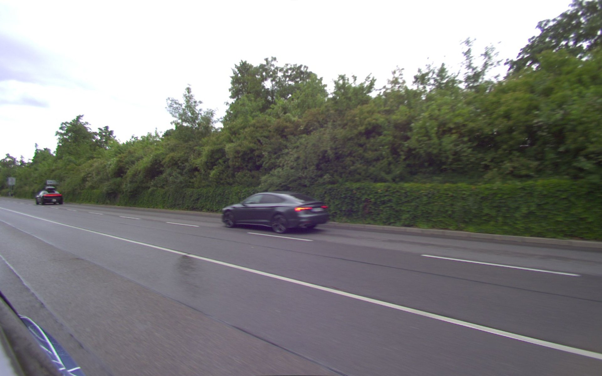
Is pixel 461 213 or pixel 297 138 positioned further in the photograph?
pixel 297 138

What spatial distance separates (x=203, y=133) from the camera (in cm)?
2371

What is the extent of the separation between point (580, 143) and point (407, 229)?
5.12 metres

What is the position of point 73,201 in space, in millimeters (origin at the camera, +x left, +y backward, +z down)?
(27531, -38730, 1768)

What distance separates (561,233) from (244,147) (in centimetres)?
1422

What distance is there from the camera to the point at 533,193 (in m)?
8.81

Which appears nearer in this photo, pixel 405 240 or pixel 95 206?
pixel 405 240

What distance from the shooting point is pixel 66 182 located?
47.0 m

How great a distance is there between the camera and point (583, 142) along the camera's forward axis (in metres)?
8.41

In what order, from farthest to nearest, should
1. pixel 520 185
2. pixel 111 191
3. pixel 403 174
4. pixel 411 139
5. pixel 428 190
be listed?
1. pixel 111 191
2. pixel 411 139
3. pixel 403 174
4. pixel 428 190
5. pixel 520 185

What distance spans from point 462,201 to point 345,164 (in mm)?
4965

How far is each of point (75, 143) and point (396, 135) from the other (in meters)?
57.3

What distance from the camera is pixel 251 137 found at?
18488 millimetres

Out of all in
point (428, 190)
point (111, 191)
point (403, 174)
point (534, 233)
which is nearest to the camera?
point (534, 233)

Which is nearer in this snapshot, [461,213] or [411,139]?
[461,213]

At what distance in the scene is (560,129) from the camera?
29.5 feet

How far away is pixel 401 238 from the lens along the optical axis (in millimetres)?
9234

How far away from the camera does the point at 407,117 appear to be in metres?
12.6

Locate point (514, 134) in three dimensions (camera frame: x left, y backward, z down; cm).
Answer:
(-688, -988, -160)

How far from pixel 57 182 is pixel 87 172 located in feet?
58.6

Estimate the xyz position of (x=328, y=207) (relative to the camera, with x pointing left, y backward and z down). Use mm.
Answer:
(-973, -9479, 610)

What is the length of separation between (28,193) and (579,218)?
76.2 meters

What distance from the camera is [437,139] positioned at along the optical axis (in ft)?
35.1
